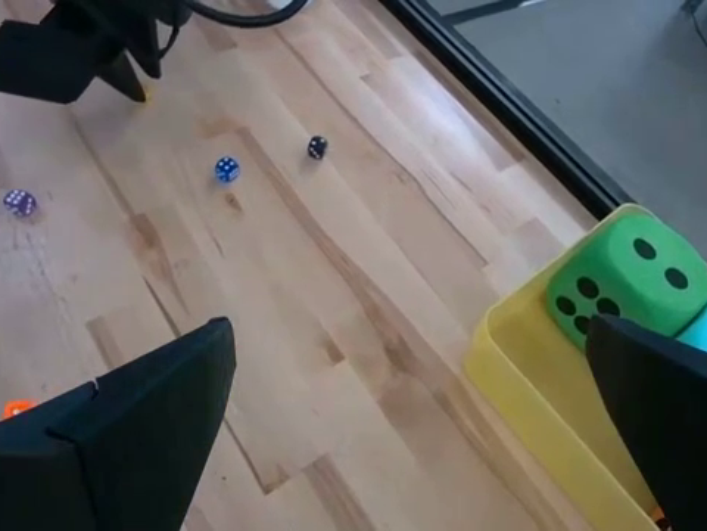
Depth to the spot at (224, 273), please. I'd say 0.352 meters.
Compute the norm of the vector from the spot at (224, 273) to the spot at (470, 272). Estimated: 0.189 meters.
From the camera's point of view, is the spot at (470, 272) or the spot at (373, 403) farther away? The spot at (470, 272) is the more distant one.
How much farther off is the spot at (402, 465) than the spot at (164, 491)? Depth difference is 0.222 meters.
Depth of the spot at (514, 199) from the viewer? Somewhere near 0.428 meters.
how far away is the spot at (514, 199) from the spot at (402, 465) Best guess: 0.252 meters.
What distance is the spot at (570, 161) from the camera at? 0.441 meters.
